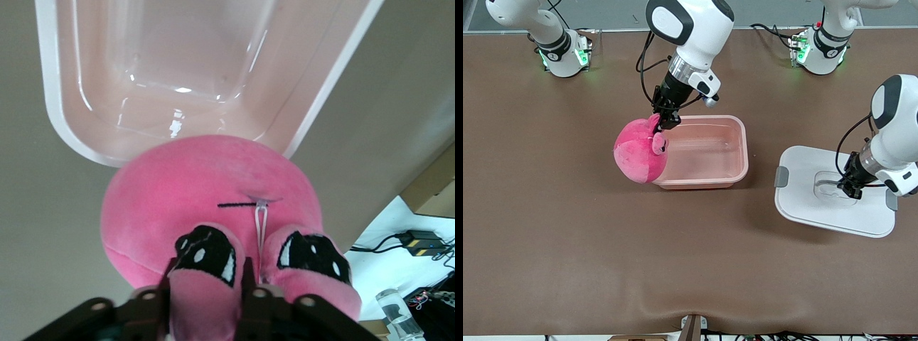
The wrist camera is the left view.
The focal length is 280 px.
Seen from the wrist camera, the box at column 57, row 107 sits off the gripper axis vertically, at 4in up.
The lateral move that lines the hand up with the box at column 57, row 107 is 5in left.
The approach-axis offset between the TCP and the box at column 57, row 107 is 3in.
